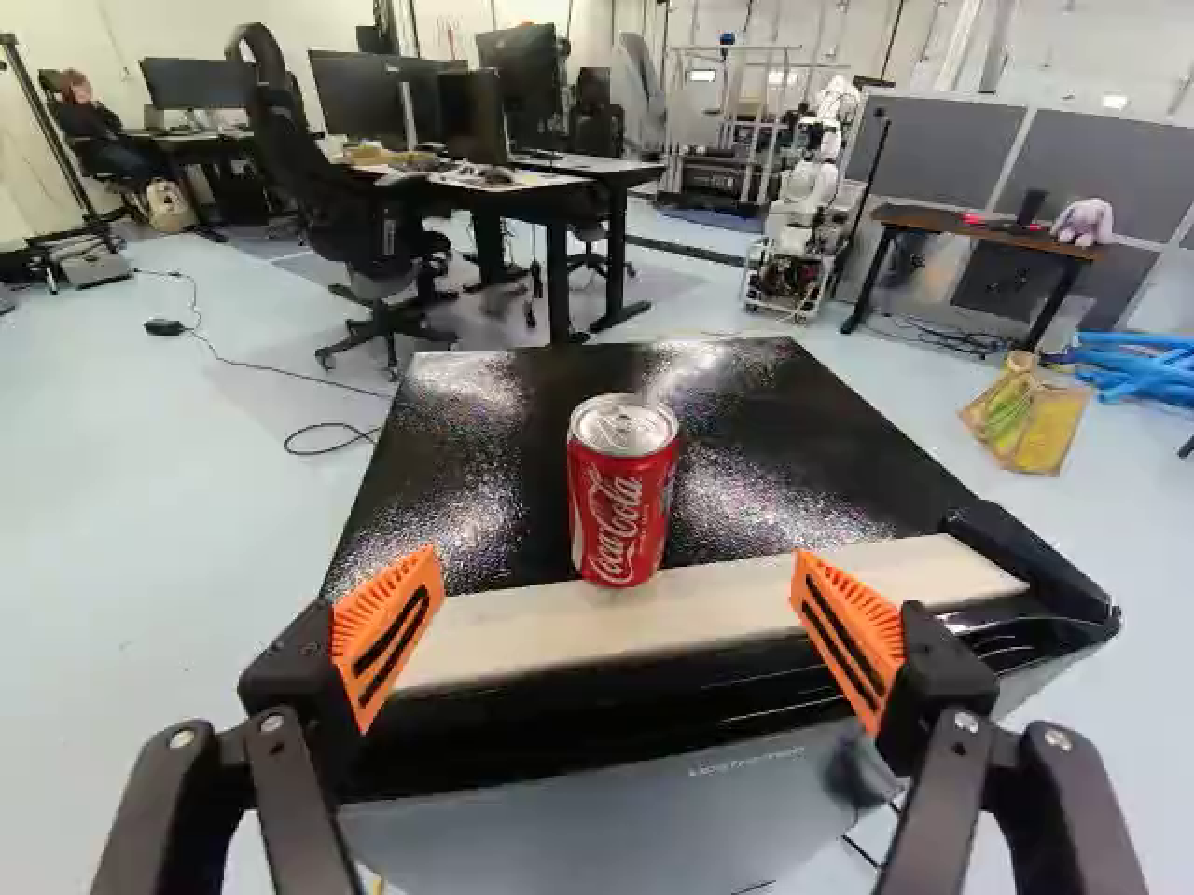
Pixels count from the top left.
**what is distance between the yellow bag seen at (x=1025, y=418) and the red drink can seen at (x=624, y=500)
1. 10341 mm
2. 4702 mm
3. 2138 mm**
3.

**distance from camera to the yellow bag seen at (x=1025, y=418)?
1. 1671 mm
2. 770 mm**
1.

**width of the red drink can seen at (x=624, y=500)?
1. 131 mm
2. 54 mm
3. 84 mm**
2.

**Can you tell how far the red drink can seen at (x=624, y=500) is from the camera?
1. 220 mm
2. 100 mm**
1.

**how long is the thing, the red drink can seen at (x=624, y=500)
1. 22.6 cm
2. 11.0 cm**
2.

